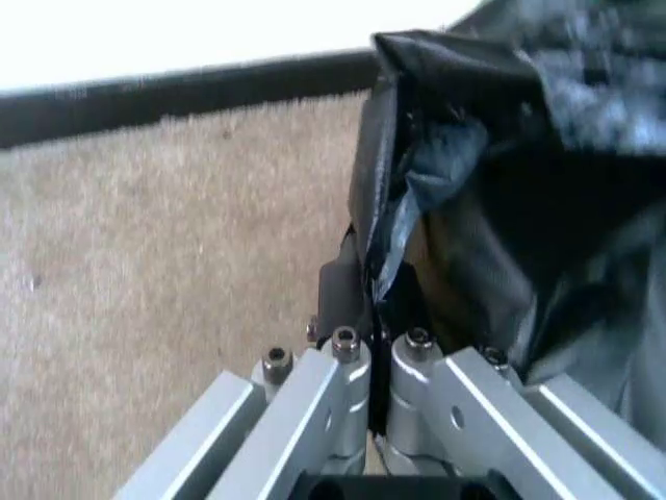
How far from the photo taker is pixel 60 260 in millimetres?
350

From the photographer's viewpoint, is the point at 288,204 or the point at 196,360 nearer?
the point at 196,360

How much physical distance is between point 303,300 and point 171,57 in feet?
0.840

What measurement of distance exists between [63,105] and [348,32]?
1.107 ft

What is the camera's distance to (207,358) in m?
0.331

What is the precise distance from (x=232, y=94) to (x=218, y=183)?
0.302 feet

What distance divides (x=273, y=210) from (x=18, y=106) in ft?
0.953

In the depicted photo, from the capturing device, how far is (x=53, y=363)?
0.313m

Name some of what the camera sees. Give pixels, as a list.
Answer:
- garbage bag (501, 208)

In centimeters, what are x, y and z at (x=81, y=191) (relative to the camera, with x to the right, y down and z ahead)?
(-28.8, -5.2, 38.1)

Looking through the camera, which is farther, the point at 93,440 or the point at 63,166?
the point at 63,166

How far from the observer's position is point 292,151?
0.436m

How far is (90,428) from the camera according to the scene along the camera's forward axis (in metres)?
0.295

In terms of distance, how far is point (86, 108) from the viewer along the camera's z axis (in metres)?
0.388

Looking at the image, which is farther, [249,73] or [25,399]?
[249,73]

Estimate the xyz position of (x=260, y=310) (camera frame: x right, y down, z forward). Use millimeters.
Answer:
(-76, 47, 355)

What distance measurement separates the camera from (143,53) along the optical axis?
1.210ft

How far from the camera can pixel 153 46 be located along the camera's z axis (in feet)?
1.204
